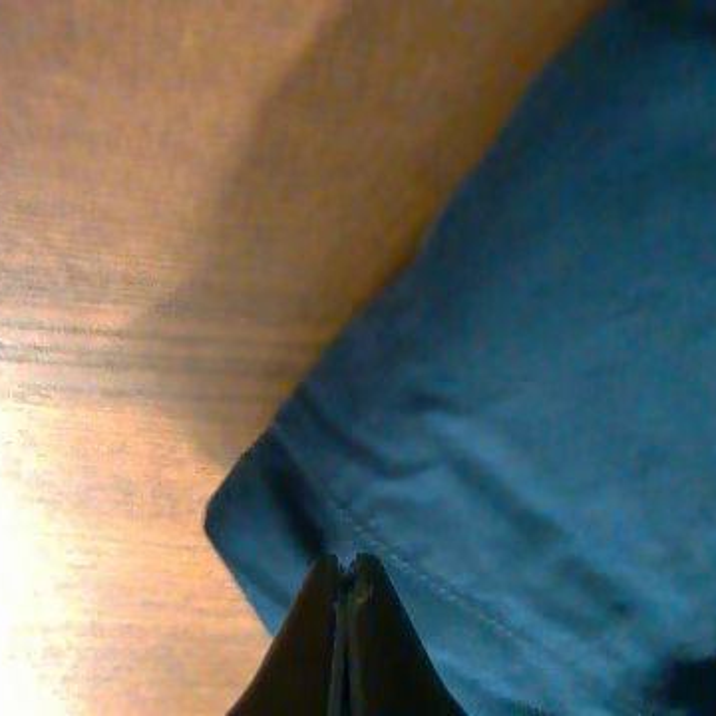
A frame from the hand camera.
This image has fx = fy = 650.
Q: Suppose you drive the end effector forward by 20cm. Would you still come up short of the cloth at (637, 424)? (yes/no)
A: no
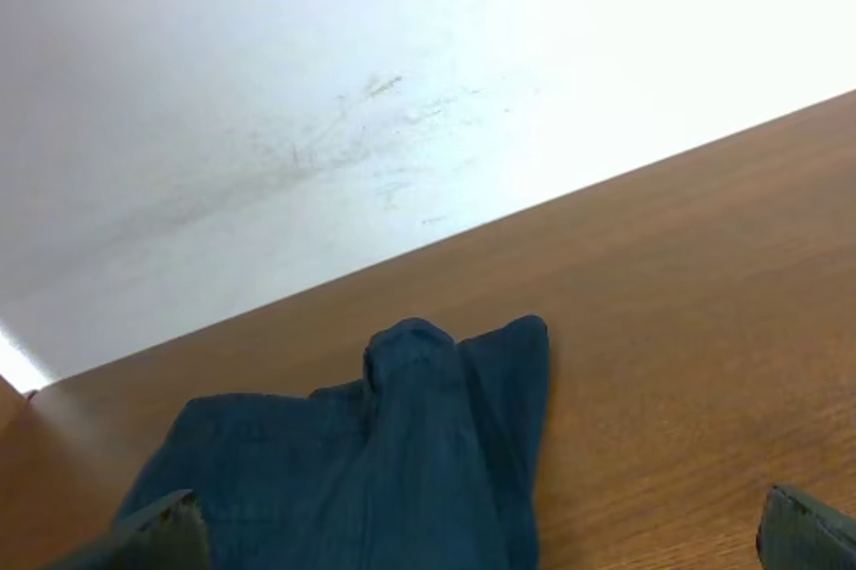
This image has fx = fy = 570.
Q: Suppose you drive the end effector forward by 5.6cm. Would you still come up short of the cloth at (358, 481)? (yes/no)
A: yes
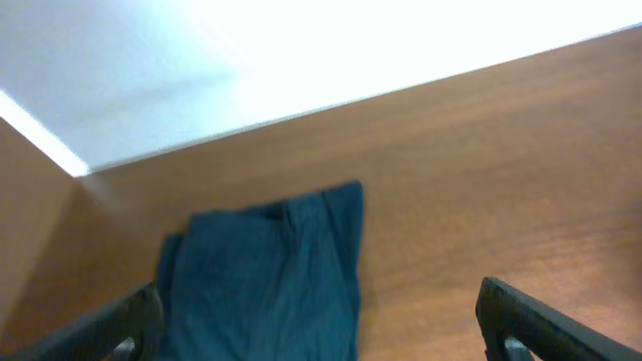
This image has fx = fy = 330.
Q: Suppose you drive the end effector forward by 50cm. Would you still come up short of the cloth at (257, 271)? (yes/no)
A: no
